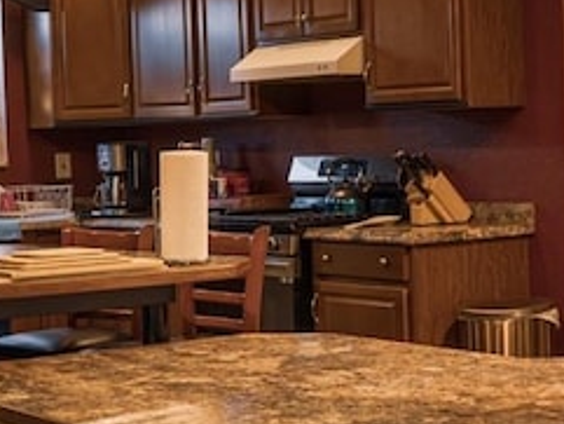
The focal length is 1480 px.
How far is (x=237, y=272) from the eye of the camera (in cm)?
390

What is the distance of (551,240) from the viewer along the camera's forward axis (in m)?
5.52

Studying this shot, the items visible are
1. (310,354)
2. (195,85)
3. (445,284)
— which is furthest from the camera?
(195,85)

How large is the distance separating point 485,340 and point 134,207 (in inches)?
113

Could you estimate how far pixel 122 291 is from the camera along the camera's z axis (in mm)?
3755

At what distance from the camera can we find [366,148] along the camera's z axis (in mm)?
6488

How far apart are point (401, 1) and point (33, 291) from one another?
8.20 feet

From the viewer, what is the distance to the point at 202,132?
7573mm

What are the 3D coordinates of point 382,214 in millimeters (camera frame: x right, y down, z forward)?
(417, 10, 6116)

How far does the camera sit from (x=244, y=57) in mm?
6564

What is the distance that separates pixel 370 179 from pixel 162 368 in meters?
3.53

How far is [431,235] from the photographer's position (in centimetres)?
535

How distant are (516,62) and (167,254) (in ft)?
7.12

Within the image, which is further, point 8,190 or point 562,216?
point 8,190

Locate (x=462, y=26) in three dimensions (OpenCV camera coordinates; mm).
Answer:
(659, -675, 5424)

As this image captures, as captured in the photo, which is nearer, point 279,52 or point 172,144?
point 279,52

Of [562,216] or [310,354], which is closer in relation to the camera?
[310,354]

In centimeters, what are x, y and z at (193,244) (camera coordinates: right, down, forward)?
(-23, 9, 387)

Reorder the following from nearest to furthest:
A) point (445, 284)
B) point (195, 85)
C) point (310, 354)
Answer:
1. point (310, 354)
2. point (445, 284)
3. point (195, 85)

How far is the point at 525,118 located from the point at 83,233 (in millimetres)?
1843

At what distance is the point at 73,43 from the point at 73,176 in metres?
0.83

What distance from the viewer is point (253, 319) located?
4061mm

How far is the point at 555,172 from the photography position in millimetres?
5497
